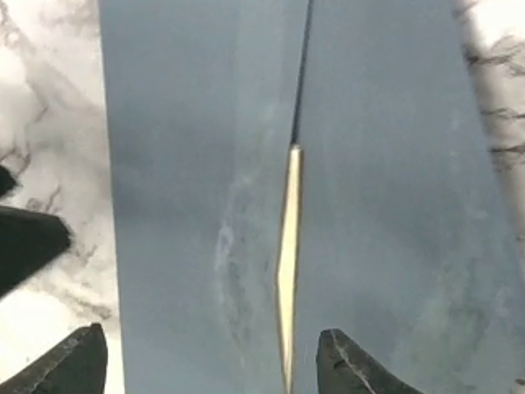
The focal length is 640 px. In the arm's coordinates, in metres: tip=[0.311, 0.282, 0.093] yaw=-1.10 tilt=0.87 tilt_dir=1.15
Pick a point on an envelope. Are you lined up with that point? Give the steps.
Envelope: at (393, 192)
Going straight down, the gripper lands at: (357, 277)
Offset right in the image ≈ 0.012 m
Offset up in the image ≈ 0.029 m
Image right, in the arm's axes = (cos(yaw), sin(yaw)) = (cos(-1.10), sin(-1.10)) = (0.454, -0.891)
Image up, in the arm's axes = (-sin(yaw), cos(yaw)) = (0.891, 0.454)
Move = offset right × image right + offset up × image up = 0.012 × (0.454, -0.891) + 0.029 × (0.891, 0.454) = (0.031, 0.002) m
Goal = tip + move = (0.311, 0.282) + (0.031, 0.002) = (0.342, 0.284) m
Distance to move = √(0.031² + 0.002²) = 0.031 m
Lined up (within 0.02 m)? 0.031 ≥ 0.02, so no
